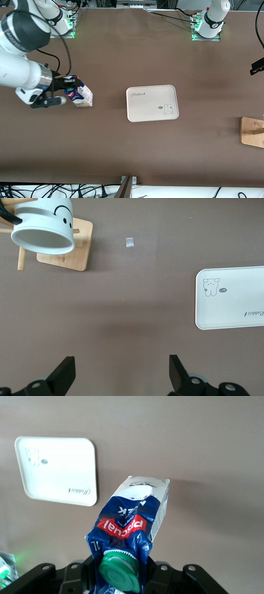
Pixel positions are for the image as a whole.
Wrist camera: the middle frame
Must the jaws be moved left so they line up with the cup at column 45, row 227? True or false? True.
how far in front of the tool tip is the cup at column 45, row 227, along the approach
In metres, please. 0.085 m.
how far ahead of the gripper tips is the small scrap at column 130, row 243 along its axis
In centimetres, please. 38.5 cm.
